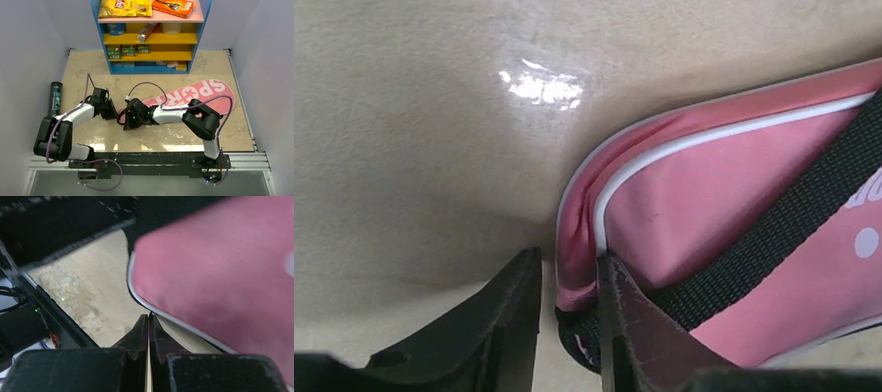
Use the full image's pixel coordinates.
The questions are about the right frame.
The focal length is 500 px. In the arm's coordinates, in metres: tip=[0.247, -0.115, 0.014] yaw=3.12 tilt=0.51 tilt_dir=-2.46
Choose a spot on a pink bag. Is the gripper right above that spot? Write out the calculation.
Pink bag: at (690, 190)
Going straight down, the gripper lands at: (569, 261)
Error right in the image ~ 0.031 m
Error up in the image ~ 0.025 m
Image right, in the arm's axes = (cos(yaw), sin(yaw)) = (cos(3.12), sin(3.12)) = (-1.000, 0.022)
Image up, in the arm's axes = (-sin(yaw), cos(yaw)) = (-0.022, -1.000)
Move = error right * image right + error up * image up = 0.031 * (-1.000, 0.022) + 0.025 * (-0.022, -1.000) = (-0.032, -0.024) m
New position = tip + move = (0.247, -0.115) + (-0.032, -0.024) = (0.215, -0.139) m
Distance to move = sqrt((-0.032)**2 + (-0.024)**2) = 0.040 m
Lined up (within 0.02 m)? 0.040 >= 0.02, so no
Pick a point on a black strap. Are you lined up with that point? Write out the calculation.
Black strap: at (817, 190)
Going straight down, the gripper lands at: (569, 261)
Error right in the image ~ 0.070 m
Error up in the image ~ 0.021 m
Image right, in the arm's axes = (cos(yaw), sin(yaw)) = (cos(3.12), sin(3.12)) = (-1.000, 0.022)
Image up, in the arm's axes = (-sin(yaw), cos(yaw)) = (-0.022, -1.000)
Move = error right * image right + error up * image up = 0.070 * (-1.000, 0.022) + 0.021 * (-0.022, -1.000) = (-0.070, -0.019) m
New position = tip + move = (0.247, -0.115) + (-0.070, -0.019) = (0.177, -0.134) m
Distance to move = sqrt((-0.070)**2 + (-0.019)**2) = 0.073 m
Lined up (within 0.02 m)? 0.073 >= 0.02, so no
